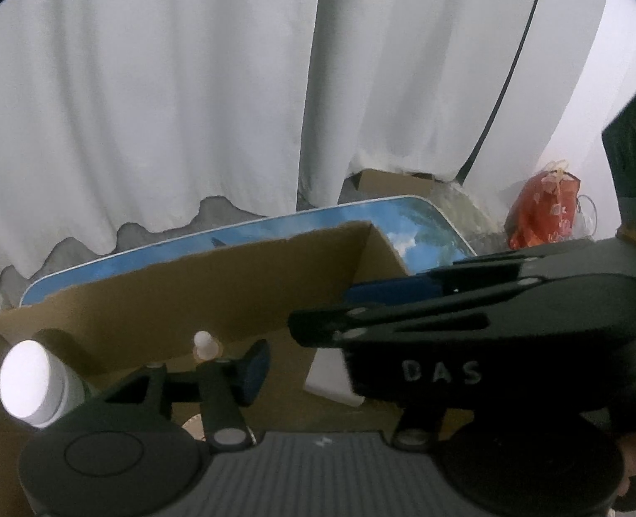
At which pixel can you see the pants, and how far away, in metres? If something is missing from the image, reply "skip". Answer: skip
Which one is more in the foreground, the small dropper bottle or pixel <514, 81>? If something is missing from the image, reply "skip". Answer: small dropper bottle
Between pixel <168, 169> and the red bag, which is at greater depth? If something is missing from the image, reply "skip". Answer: red bag
